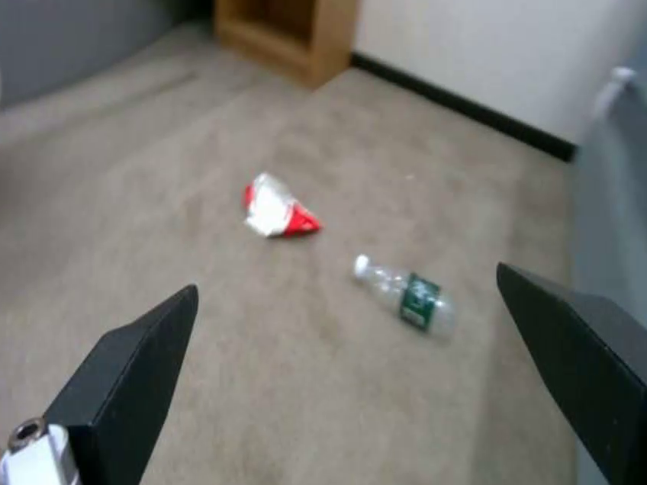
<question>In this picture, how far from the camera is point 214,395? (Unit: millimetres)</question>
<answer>Around 494 mm.</answer>
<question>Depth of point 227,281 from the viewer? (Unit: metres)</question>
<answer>0.63 m or so.</answer>
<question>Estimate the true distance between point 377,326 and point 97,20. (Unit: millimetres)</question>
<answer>About 969 mm.</answer>
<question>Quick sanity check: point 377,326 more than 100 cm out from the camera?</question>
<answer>No</answer>
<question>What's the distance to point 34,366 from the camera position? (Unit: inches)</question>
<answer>Somewhere near 19 in.</answer>
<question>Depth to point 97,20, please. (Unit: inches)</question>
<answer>Looks like 39 in.</answer>
